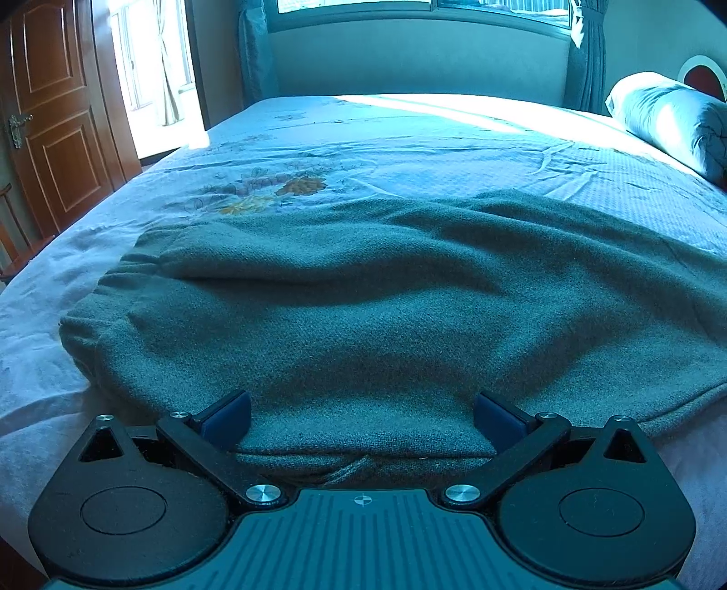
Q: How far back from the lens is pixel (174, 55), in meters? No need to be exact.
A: 2.27 meters.
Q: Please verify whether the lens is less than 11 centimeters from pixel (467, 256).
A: No.
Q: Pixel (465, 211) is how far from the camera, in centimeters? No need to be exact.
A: 24 centimeters.
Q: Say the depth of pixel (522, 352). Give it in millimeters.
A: 156 millimeters.
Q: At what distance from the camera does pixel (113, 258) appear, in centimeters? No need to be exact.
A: 29 centimeters.
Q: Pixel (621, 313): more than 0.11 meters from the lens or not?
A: Yes.
